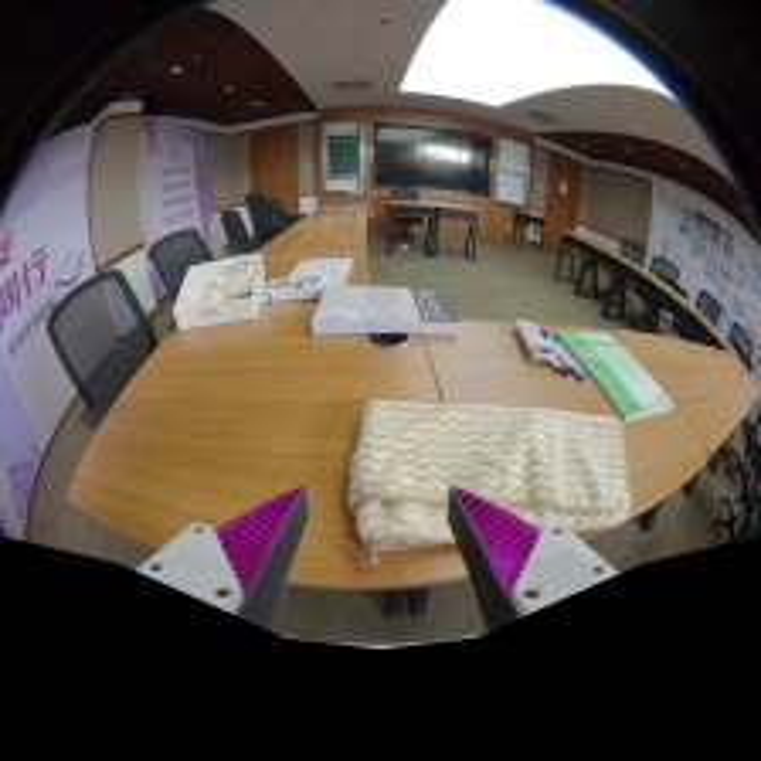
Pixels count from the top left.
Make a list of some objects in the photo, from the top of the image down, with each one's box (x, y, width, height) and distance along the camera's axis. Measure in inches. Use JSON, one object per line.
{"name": "black flat screen", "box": [374, 122, 119, 75], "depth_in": 171.9}
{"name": "wooden door", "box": [251, 126, 48, 88], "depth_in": 161.8}
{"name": "wooden door", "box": [544, 153, 37, 98], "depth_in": 194.5}
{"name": "black mesh chair", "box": [245, 194, 40, 54], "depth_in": 88.3}
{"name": "black mesh chair", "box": [265, 197, 41, 31], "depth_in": 110.5}
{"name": "black desk", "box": [387, 200, 92, 58], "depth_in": 137.9}
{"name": "black mesh chair", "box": [221, 211, 34, 44], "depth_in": 67.8}
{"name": "black desk", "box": [513, 211, 31, 40], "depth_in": 195.2}
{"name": "black mesh chair", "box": [149, 228, 65, 71], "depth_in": 44.2}
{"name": "white open box", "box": [173, 255, 92, 75], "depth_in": 23.0}
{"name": "green book", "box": [557, 330, 116, 88], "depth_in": 17.8}
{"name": "striped folded cloth", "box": [350, 401, 282, 163], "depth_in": 11.0}

